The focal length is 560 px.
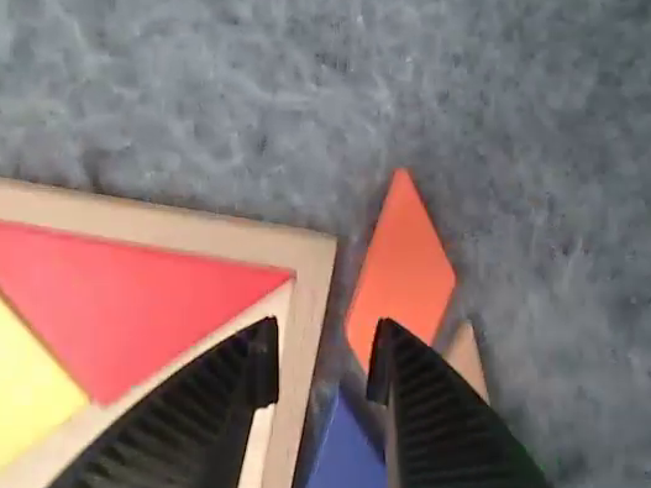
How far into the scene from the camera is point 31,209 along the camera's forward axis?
149mm

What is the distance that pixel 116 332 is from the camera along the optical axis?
159mm

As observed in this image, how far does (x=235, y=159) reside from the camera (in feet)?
0.516

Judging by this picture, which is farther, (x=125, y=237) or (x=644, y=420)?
(x=644, y=420)

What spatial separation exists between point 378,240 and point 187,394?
7.9 cm

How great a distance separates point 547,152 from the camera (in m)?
0.161

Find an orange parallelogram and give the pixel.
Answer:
(404, 260)

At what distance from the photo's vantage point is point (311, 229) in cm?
16.4

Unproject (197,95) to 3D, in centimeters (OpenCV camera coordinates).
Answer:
(-3.5, -4.1, 15.3)

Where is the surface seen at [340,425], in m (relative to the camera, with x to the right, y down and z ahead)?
(0.005, 0.056, 0.174)

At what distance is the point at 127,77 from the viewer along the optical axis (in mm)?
150

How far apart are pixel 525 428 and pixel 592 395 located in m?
0.023

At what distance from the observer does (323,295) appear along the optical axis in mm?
161

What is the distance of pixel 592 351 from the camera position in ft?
0.582

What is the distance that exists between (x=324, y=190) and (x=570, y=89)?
0.073m

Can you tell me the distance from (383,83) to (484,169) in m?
0.038

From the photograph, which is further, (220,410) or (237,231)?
(237,231)

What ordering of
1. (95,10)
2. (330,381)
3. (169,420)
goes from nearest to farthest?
(169,420) < (95,10) < (330,381)
